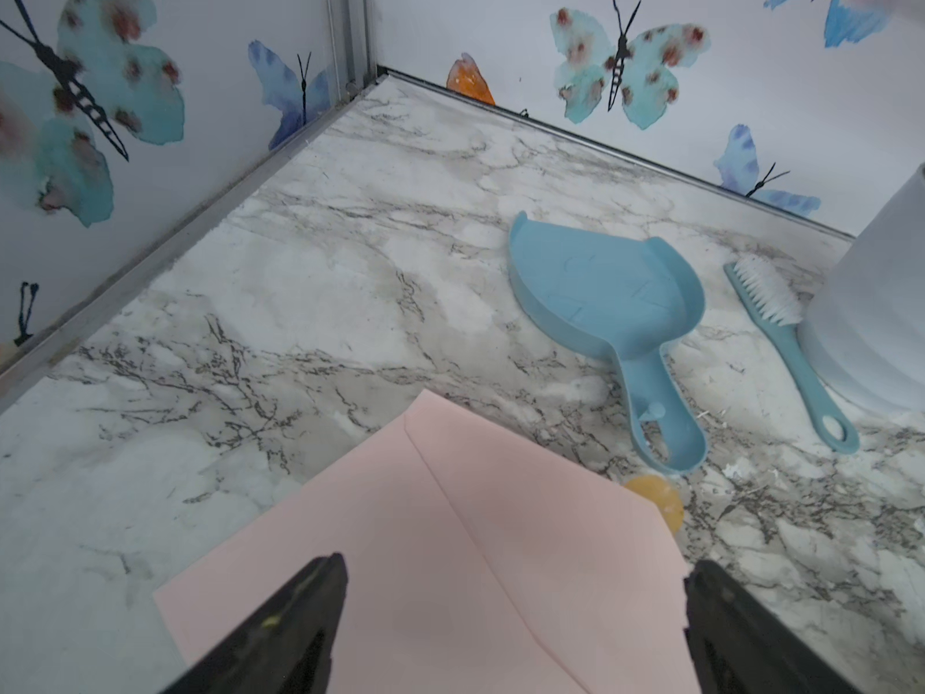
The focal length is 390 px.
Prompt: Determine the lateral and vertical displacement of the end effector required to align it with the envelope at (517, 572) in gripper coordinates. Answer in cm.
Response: right by 0.4 centimeters, down by 6.8 centimeters

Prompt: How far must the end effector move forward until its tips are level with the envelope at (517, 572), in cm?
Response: 4.9 centimeters

